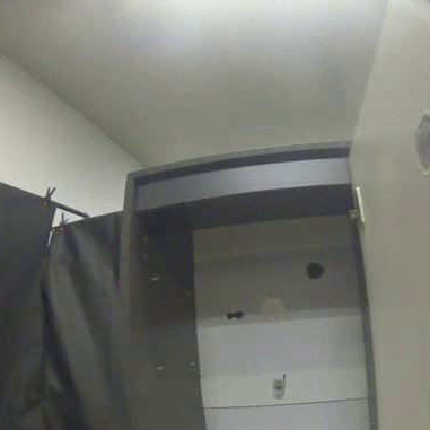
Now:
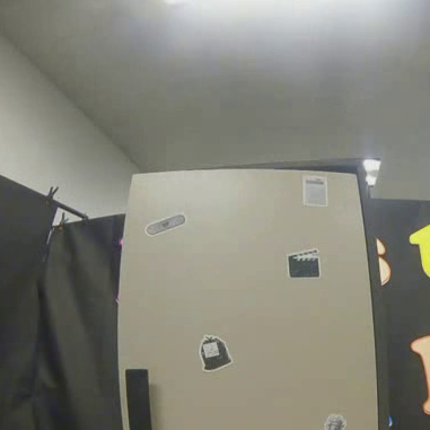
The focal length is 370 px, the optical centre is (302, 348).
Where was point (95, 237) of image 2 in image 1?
[96, 235]
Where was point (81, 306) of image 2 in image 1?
[86, 307]
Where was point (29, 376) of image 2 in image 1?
[38, 381]
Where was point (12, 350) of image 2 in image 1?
[19, 356]
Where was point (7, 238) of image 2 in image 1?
[5, 243]
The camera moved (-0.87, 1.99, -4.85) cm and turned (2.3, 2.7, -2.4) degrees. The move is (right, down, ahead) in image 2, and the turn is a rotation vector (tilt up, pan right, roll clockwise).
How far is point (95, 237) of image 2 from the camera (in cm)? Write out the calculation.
Match in image 1: (96, 235)
Lens distortion: too large to triangulate
Depth by eye ≈ 110.7 cm
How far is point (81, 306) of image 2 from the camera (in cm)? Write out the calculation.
Match in image 1: (86, 307)
Lens distortion: too large to triangulate
Depth by eye ≈ 104.8 cm
